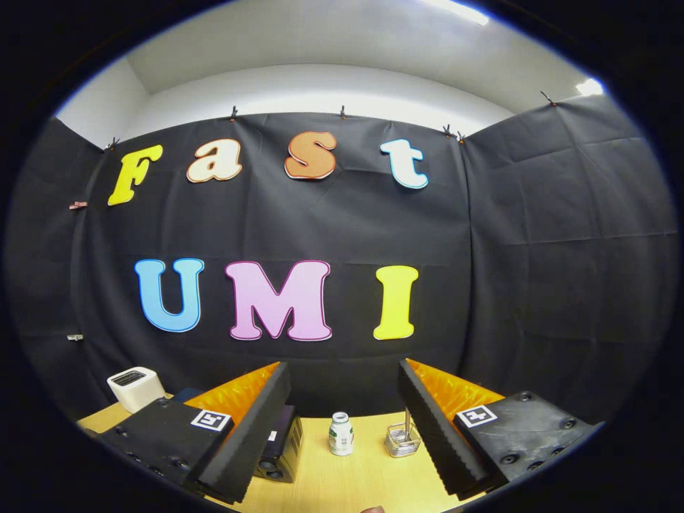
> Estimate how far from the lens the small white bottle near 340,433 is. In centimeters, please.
41.5
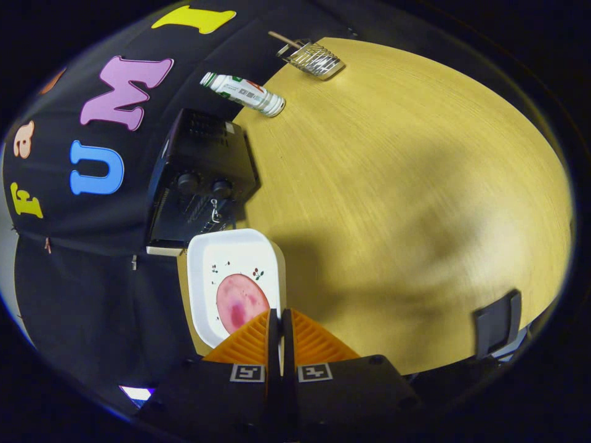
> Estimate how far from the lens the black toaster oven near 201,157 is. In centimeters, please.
30.0
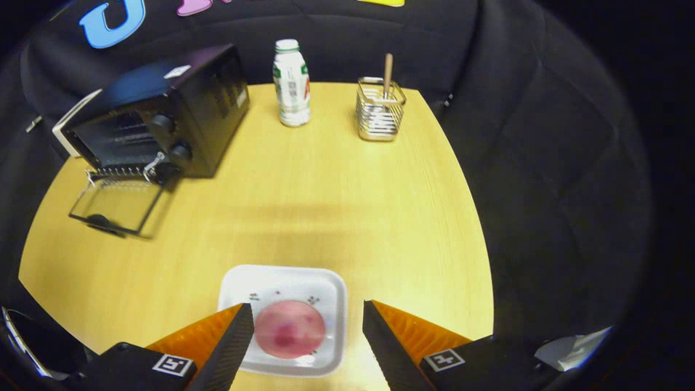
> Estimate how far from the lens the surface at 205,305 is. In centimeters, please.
23.4
